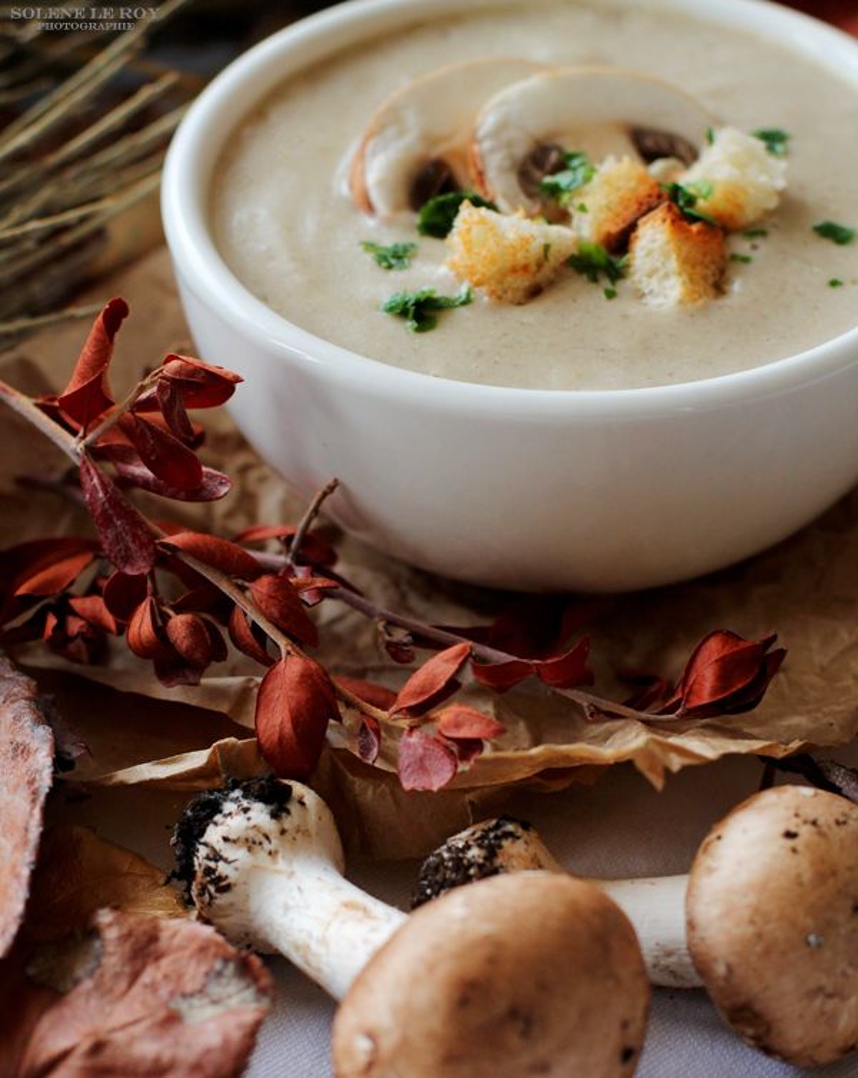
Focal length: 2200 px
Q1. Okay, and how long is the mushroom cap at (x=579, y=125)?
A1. 0.040 m.

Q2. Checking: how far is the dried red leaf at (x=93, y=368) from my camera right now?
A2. 0.351 m.

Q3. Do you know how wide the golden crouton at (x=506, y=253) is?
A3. 0.019 m.

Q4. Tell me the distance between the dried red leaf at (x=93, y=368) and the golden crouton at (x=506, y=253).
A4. 0.068 m.

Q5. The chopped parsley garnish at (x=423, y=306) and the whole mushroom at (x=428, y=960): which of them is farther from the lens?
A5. The chopped parsley garnish.

